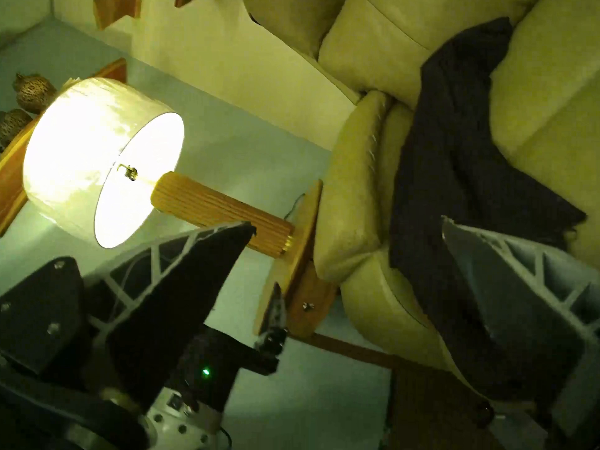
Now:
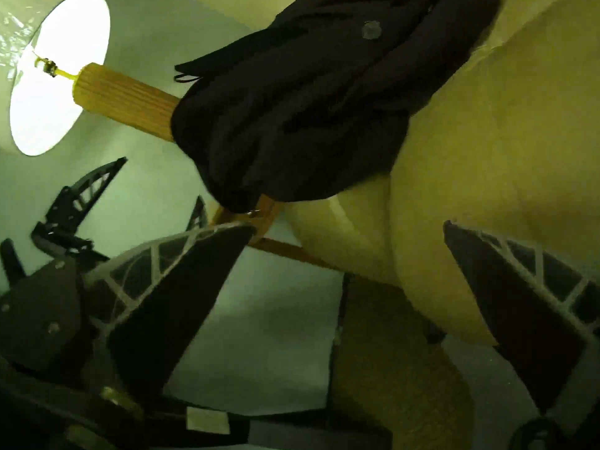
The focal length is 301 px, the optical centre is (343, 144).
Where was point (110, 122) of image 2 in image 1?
[176, 221]
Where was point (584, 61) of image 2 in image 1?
[561, 173]
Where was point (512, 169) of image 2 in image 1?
hidden
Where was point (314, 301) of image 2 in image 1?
[363, 401]
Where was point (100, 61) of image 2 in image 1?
[173, 169]
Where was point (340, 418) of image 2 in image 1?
out of view
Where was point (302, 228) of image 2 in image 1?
[359, 315]
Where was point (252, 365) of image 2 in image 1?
out of view
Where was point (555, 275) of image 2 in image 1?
on the gripper
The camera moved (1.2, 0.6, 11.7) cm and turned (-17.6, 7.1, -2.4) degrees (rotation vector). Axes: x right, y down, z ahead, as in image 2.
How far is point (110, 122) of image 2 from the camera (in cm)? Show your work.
In image 1: (176, 221)
Lens distortion: too large to triangulate
Depth ≈ 99.6 cm
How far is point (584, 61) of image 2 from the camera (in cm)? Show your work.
In image 1: (561, 173)
Lens distortion: too large to triangulate
Depth ≈ 20.1 cm
